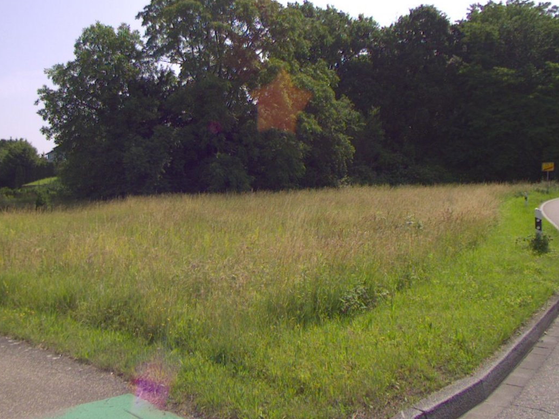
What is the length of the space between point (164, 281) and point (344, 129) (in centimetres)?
5377

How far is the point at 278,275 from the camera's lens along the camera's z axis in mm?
5844

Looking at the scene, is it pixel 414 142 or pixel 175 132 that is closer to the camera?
pixel 175 132

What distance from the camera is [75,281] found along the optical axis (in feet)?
21.4

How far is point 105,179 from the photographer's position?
4403cm

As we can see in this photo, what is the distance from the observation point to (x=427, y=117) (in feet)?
226

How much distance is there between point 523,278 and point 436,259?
5.68ft

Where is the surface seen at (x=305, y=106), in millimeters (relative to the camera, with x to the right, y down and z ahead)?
(2460, -9925, 54950)

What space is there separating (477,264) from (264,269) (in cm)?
517

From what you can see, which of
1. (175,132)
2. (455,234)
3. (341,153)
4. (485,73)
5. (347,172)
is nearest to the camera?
(455,234)

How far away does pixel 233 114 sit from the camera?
46884 mm

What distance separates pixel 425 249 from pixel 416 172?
5563 cm

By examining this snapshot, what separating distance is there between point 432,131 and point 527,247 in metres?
66.4

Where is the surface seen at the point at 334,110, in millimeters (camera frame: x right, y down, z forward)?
(5010, -9016, 52716)

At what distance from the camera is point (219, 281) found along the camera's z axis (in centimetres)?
638

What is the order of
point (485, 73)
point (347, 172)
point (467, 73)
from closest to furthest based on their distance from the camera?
point (347, 172), point (485, 73), point (467, 73)

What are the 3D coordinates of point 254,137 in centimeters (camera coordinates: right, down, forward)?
(-210, -549, 4271)

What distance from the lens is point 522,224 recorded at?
841 inches

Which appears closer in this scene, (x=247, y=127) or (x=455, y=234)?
(x=455, y=234)

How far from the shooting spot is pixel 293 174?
44.9 metres

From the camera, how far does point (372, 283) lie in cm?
717

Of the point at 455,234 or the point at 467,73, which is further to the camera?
the point at 467,73

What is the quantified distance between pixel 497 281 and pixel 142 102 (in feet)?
129
